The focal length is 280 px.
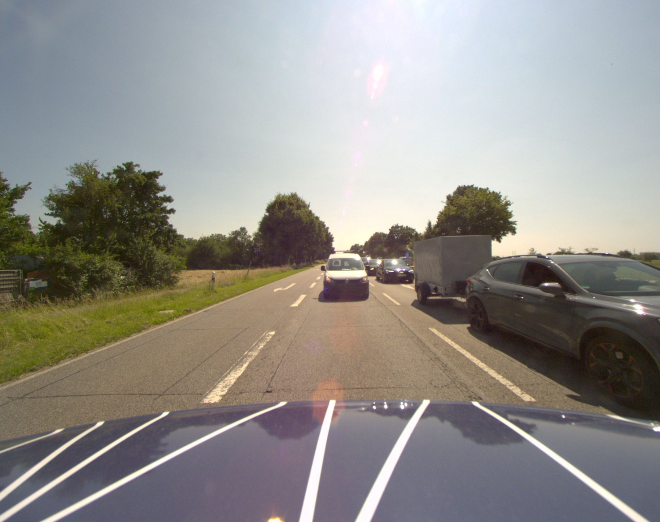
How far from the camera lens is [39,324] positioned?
22.5 ft

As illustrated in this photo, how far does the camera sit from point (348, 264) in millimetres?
12152

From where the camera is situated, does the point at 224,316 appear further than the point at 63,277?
No

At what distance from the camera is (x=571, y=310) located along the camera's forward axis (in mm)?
3314

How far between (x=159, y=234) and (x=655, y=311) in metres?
28.7

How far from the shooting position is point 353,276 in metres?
10.9

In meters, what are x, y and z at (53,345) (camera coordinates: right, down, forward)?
(-5.92, 1.81, 6.01)

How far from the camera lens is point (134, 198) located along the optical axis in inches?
999

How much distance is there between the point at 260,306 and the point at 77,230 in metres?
22.7

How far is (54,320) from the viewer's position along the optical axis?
24.7 feet

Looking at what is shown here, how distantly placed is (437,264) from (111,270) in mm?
18556

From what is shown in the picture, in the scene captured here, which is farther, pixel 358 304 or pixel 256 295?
pixel 256 295

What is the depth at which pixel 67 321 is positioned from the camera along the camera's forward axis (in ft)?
25.0

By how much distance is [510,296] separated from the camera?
445cm

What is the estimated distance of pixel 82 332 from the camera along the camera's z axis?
7.49 m

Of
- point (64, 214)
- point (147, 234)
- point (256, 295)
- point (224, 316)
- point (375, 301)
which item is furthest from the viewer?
point (147, 234)

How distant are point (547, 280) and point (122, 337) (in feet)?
26.6

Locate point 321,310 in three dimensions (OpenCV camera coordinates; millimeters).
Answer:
(-277, 1586, 8931)

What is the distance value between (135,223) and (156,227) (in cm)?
157

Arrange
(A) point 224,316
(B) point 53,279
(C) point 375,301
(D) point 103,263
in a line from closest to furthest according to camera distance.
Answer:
(A) point 224,316 → (C) point 375,301 → (B) point 53,279 → (D) point 103,263

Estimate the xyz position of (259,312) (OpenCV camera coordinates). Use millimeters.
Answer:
(-2269, 1665, 9004)

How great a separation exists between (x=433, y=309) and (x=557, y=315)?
5315 mm

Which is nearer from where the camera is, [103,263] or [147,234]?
[103,263]
